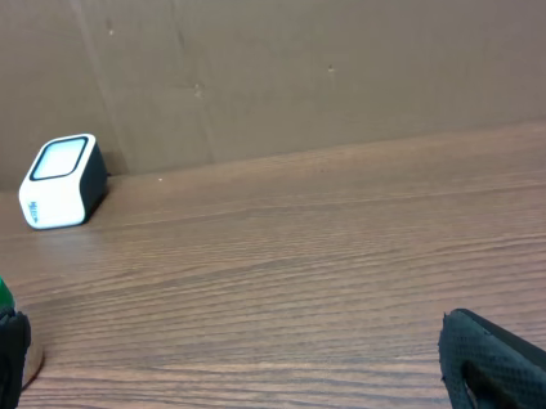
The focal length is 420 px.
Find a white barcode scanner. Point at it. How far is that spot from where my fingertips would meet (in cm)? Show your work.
Where the fingertips would meet: pixel (241, 329), depth: about 9.5 cm
White barcode scanner: pixel (63, 188), depth: about 54.3 cm
Forward = object depth - fingertip depth = 54.3 - 9.5 = 44.8 cm
Right of the fingertips: about -23.3 cm
Down from the fingertips: about -1.8 cm
Straight-line distance = sqrt(forward^2 + right^2 + down^2) = sqrt(44.8^2 + (-23.3)^2 + (-1.8)^2) = 50.5 cm
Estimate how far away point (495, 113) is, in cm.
56.6
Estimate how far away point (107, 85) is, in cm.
63.1
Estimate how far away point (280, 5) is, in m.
0.55
